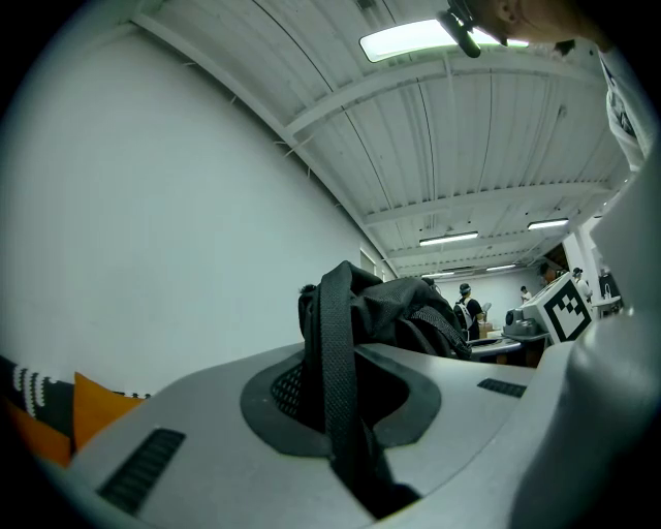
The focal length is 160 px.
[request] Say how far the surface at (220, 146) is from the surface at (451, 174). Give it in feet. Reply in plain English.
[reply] The Euclidean distance from the surface at (220, 146) to the surface at (451, 174) measures 7.7 ft.
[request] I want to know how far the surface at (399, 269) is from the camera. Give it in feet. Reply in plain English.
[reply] From where the picture was taken, the surface at (399, 269) is about 15.6 ft away.
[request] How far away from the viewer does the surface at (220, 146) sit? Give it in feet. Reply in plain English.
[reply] The surface at (220, 146) lies at roughly 2.5 ft from the camera.
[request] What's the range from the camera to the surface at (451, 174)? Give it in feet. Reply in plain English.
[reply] The camera is separated from the surface at (451, 174) by 4.8 ft.
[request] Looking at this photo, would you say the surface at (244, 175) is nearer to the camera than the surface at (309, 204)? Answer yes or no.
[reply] yes
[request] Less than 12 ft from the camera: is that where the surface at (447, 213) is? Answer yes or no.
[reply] yes
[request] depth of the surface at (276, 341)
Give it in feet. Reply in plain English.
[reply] The surface at (276, 341) is at a depth of 3.3 ft.
